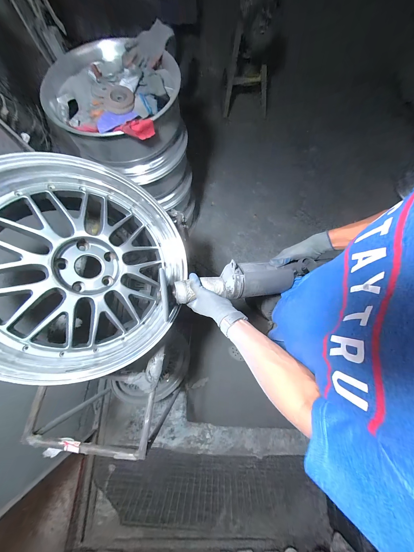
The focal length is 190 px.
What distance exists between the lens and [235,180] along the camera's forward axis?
1.558m

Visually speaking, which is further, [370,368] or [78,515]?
[78,515]

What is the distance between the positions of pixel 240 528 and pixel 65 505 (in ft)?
3.012

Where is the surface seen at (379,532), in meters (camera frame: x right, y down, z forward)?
(0.138, 0.206, 0.152)

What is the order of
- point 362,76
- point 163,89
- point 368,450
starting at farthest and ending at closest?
point 362,76
point 163,89
point 368,450

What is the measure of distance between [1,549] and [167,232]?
1767 millimetres

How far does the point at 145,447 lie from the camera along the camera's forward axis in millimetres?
494

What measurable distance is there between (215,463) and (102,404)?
72.6 centimetres

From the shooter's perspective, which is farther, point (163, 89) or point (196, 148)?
point (196, 148)

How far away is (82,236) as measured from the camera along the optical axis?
47.5 centimetres

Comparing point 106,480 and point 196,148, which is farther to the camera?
point 196,148

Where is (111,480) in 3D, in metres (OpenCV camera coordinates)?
(-0.530, 1.136, 1.054)

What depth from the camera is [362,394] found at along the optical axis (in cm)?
18.2

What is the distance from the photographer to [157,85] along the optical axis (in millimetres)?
683

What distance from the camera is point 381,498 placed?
0.156m

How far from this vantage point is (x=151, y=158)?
768 millimetres

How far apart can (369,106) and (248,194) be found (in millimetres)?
1021

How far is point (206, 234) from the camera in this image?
55.13 inches

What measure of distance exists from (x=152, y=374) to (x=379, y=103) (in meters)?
2.193

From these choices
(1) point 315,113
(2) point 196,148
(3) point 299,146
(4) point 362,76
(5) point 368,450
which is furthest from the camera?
(2) point 196,148

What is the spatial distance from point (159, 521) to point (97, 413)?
0.620 metres

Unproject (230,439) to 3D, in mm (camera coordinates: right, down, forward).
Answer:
(135, 938, 1088)

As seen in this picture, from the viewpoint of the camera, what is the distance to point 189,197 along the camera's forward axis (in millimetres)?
1285
